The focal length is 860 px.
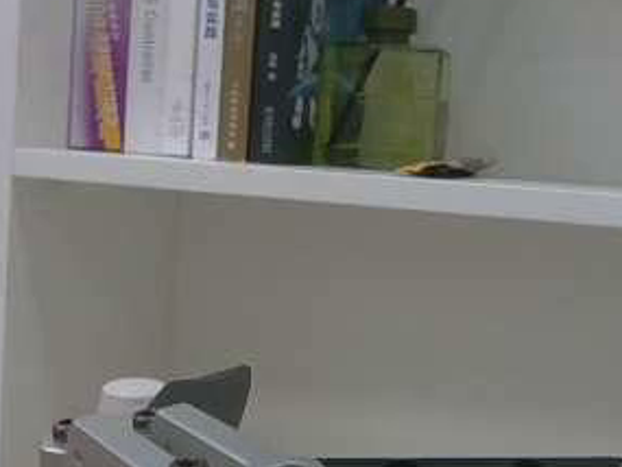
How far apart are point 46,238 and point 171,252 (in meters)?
0.19

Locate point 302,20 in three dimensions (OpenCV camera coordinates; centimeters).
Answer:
(-0.5, -14.2, 57.1)

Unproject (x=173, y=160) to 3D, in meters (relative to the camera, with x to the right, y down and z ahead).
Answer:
(-0.083, -0.045, 0.536)

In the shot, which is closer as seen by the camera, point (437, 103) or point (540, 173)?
point (437, 103)

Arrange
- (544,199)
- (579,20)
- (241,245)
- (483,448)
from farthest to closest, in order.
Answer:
(241,245) > (483,448) > (579,20) > (544,199)

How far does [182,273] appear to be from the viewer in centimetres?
79.2

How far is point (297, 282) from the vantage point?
0.76m

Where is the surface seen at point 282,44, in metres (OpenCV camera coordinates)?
(-0.018, -0.122, 0.554)

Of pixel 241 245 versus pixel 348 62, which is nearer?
pixel 348 62

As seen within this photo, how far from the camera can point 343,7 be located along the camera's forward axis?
637 millimetres

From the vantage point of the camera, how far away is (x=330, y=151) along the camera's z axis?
0.62m

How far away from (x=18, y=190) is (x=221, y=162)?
0.442ft

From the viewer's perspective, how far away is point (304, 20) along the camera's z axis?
57.5 cm

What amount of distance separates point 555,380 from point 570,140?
19.9cm

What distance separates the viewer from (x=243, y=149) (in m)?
0.57

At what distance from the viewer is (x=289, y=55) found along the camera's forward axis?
1.836 ft

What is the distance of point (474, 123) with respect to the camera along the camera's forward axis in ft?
2.30

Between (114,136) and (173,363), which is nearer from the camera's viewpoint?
(114,136)

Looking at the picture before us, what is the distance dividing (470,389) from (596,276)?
0.14 metres

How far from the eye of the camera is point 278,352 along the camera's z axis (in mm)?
772

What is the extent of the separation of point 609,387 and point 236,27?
0.41 meters

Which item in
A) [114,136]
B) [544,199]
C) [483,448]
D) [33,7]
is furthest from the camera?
[483,448]
